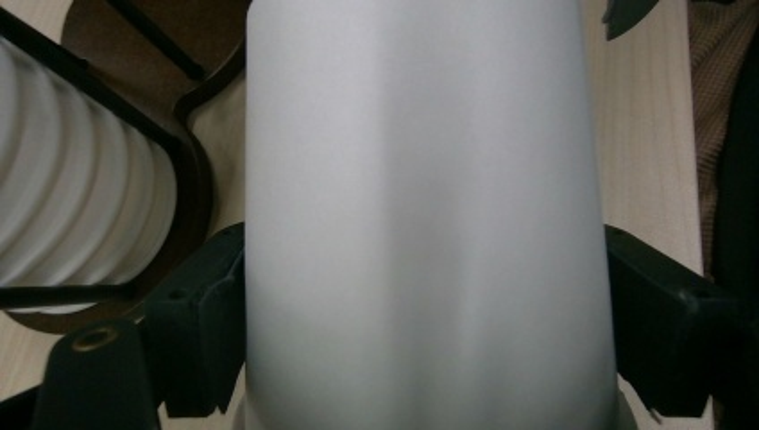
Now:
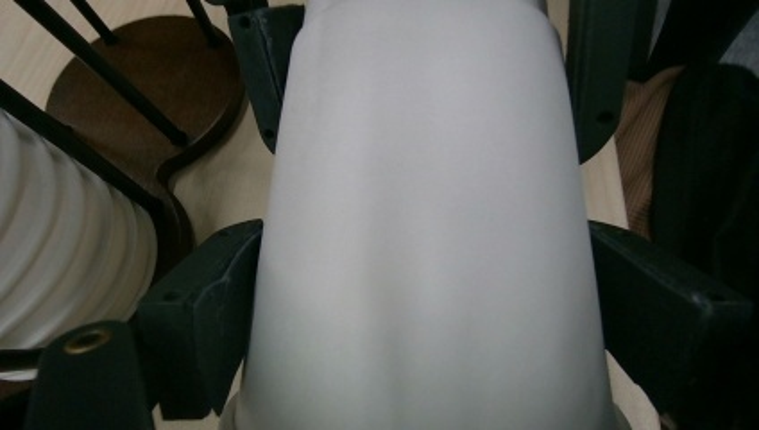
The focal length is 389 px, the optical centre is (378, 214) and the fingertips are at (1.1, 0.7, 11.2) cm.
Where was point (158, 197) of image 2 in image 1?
[176, 136]
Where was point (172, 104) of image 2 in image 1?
[186, 34]
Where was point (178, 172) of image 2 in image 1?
[196, 109]
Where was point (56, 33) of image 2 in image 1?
out of view
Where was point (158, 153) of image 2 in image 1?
[174, 88]
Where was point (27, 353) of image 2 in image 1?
[54, 291]
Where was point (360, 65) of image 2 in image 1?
out of view
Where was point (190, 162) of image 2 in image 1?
[209, 98]
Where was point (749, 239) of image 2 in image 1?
out of view
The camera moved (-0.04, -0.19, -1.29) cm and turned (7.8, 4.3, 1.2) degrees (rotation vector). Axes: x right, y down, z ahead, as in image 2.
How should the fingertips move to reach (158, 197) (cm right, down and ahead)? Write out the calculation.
Same point in image 1: (176, 136)
Lens distortion: small
Without the rotation = (176, 136) rotated by (-7.8, -4.3, -1.2) degrees = (140, 192)
Disparity in x = 140 - 158 = -18 px
Pixels from centre = 140 - 378 = -238 px
Depth = (focal length * move right - pixels from centre * move ahead) / disparity = (389 * (-0.04) - (-238) * (-1.29)) / (-18) = (-15.56 - 307.02) / (-18) = -322.58 / (-18) = 17.9 cm
Right of the camera = (x - centre x) * depth / focal length = (158 - 378) * 17.9 / 389 = -10.1 cm
Down from the camera = (y - centre y) * depth / focal length = (197 - 214) * 17.9 / 389 = -0.8 cm
Offset = (right, down, depth) - fingertips = (-10.1, -0.8, 17.9) - (1.1, 0.7, 11.2) = (-11.2, -1.5, 6.7) cm
If I closed now, would that point be between the fingertips? no
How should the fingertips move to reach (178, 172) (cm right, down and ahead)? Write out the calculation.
Same point in image 1: (196, 109)
Lens distortion: small
Without the rotation = (196, 109) rotated by (-7.8, -4.3, -1.2) degrees = (163, 165)
Disparity in x = 163 - 178 = -15 px
Pixels from centre = 163 - 378 = -215 px
Depth = (focal length * move right - pixels from centre * move ahead) / disparity = (389 * (-0.04) - (-215) * (-1.29)) / (-15) = (-15.56 - 277.35) / (-15) = -292.91 / (-15) = 19.5 cm
Right of the camera = (x - centre x) * depth / focal length = (178 - 378) * 19.5 / 389 = -10.0 cm
Down from the camera = (y - centre y) * depth / focal length = (172 - 214) * 19.5 / 389 = -2.1 cm
Offset = (right, down, depth) - fingertips = (-10.0, -2.1, 19.5) - (1.1, 0.7, 11.2) = (-11.1, -2.8, 8.3) cm
If I closed now, would that point be between the fingertips? no
